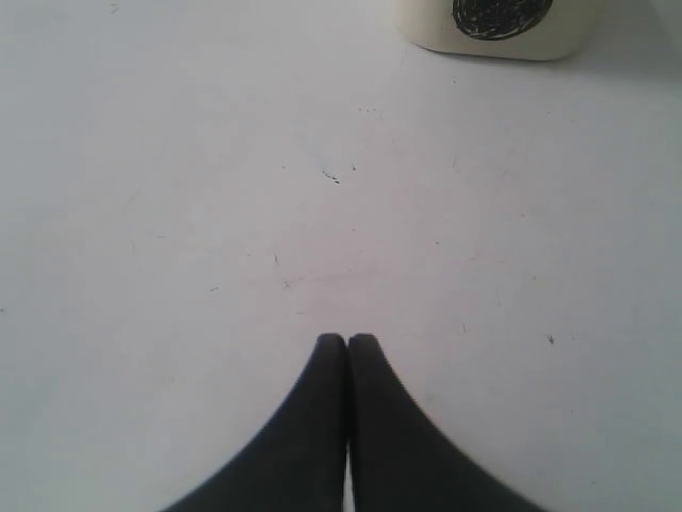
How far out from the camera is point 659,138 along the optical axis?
0.358m

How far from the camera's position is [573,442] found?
217 mm

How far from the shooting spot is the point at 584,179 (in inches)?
12.80

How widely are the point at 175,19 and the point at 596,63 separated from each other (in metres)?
0.334

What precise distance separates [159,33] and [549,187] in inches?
12.08

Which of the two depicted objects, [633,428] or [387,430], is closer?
[387,430]

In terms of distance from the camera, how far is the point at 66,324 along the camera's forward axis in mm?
239

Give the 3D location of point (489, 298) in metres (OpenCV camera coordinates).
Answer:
(0.075, 0.033, 0.262)

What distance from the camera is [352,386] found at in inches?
3.62

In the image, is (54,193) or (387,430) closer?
(387,430)

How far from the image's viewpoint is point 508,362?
239mm

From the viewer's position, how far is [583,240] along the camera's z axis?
0.958 ft

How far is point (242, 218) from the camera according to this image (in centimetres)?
28.7

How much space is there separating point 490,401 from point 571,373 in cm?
4.2

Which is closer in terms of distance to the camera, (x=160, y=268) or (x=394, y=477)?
(x=394, y=477)

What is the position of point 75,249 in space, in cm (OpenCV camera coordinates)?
(-13.3, 0.8, 26.7)
